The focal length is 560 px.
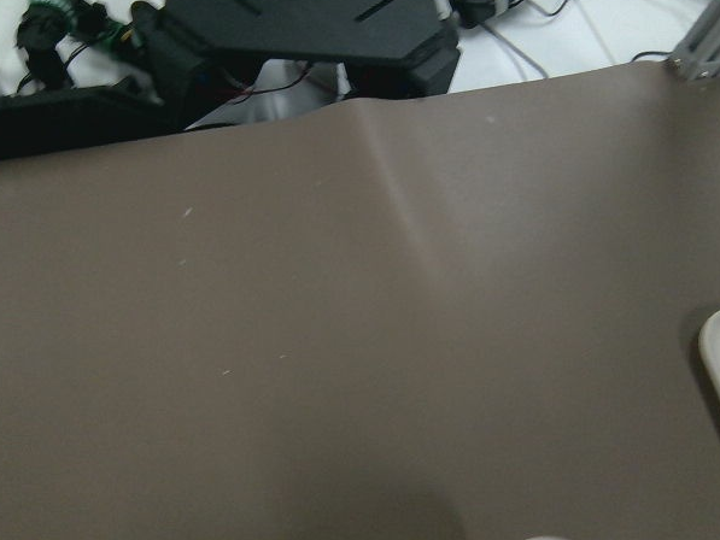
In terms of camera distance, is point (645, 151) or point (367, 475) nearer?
point (367, 475)

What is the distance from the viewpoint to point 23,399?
14.87 inches

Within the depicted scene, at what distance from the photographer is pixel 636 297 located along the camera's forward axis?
0.44m

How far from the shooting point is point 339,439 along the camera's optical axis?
1.247ft

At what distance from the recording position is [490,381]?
403 mm

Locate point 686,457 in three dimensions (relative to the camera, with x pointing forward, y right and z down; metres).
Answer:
(0.389, 0.230, 0.132)

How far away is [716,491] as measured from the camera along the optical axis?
0.38 meters

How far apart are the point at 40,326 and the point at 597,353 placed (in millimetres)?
405

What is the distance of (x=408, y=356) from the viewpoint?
0.41 m

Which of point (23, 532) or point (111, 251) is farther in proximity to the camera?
point (111, 251)

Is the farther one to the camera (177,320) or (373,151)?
(373,151)

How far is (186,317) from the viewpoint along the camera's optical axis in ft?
1.34

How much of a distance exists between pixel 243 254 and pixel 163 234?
64mm

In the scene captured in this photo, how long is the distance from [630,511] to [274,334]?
27.2 centimetres

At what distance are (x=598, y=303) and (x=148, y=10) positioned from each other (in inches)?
18.31

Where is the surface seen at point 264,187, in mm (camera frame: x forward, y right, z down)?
(458, -78, -67)

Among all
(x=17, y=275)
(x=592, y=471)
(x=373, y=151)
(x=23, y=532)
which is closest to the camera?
(x=23, y=532)

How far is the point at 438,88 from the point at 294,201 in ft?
0.63

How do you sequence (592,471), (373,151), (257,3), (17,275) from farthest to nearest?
(257,3)
(373,151)
(17,275)
(592,471)

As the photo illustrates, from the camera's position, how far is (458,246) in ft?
1.47

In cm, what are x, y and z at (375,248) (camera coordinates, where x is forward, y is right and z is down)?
(44.1, 1.2, -1.7)

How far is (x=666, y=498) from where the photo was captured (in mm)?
376

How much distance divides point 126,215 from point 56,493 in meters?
0.20
